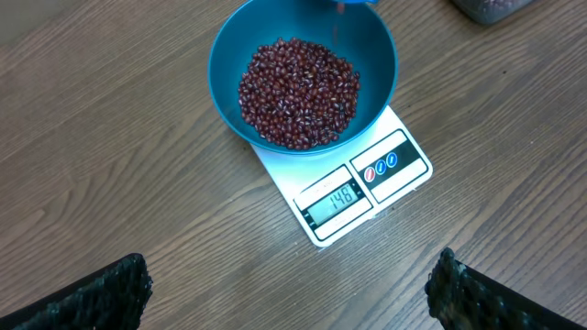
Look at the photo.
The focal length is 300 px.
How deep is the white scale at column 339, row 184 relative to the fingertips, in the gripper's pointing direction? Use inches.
About 8.1 in
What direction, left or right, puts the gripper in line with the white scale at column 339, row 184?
Right
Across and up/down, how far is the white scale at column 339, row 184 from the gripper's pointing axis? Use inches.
1.9 in right and 3.4 in down
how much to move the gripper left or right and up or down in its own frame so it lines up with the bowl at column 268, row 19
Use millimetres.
27 mm left and 73 mm up
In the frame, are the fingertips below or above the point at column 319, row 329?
Above
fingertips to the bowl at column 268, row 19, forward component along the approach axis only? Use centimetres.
About 26.6 cm
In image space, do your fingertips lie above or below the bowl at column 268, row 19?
Below
